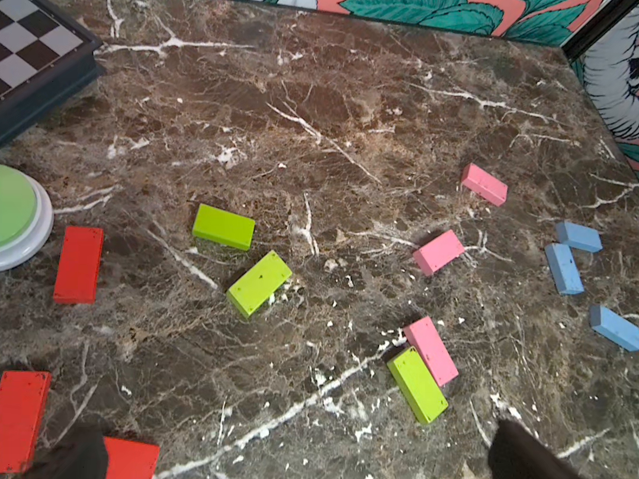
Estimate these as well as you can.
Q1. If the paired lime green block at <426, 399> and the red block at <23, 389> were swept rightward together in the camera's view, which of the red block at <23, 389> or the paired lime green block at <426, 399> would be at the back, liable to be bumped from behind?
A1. the red block

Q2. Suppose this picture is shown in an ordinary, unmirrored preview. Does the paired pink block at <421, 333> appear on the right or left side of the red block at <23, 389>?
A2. right

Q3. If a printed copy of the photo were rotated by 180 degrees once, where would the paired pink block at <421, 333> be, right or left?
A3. left

